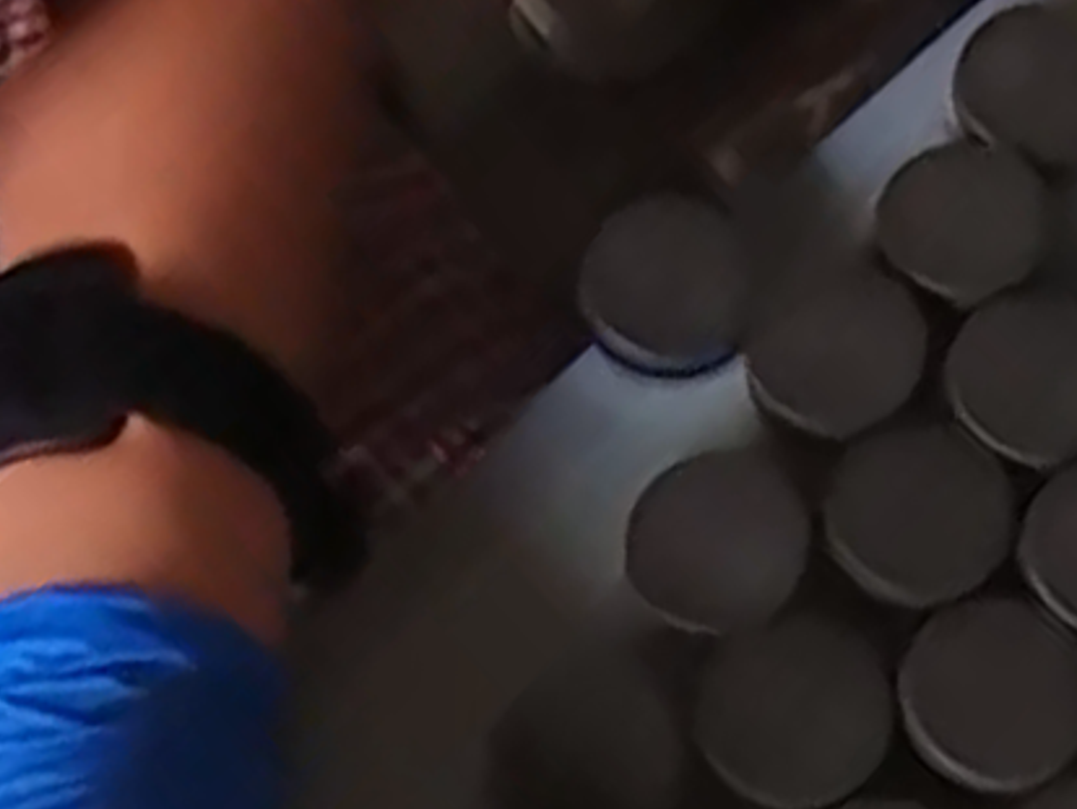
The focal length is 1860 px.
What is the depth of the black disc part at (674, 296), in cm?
35.0
